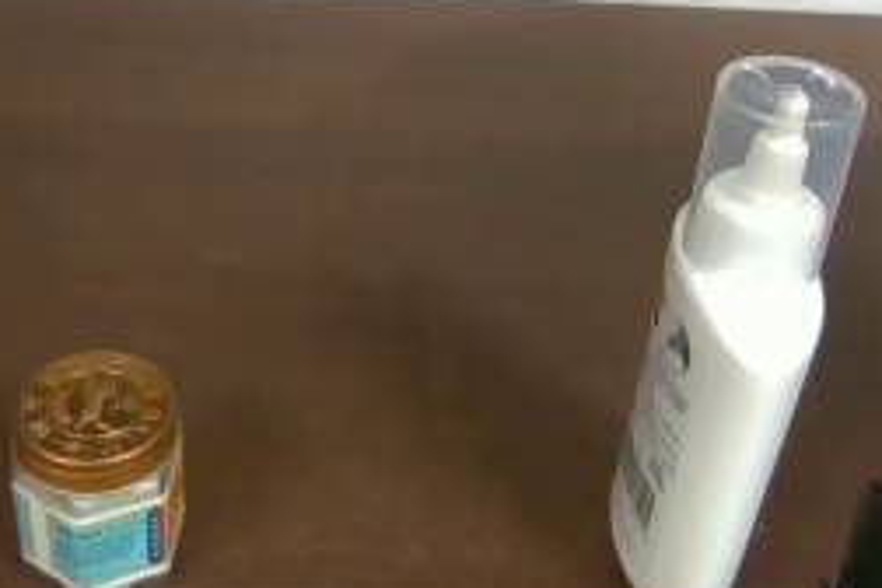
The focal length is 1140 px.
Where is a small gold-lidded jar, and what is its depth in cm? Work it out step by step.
Pixel: (99, 491)
Edges: (11, 478), (179, 469)
Apparent span = √((179 - 11)² + (478 - 469)²) = 168 px
Real span ≈ 4.0 cm
Distance = focal length × real span / apparent span = 1140 × 4.0 / 168 = 27.1 cm
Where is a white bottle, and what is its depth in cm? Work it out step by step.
Pixel: (743, 302)
Edges: (656, 319), (809, 355)
Apparent span = √((809 - 656)² + (355 - 319)²) = 157 px
Real span ≈ 3.3 cm
Distance = focal length × real span / apparent span = 1140 × 3.3 / 157 = 24.0 cm
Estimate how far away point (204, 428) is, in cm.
34.3
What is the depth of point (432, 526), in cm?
31.3
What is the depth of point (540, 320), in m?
0.391
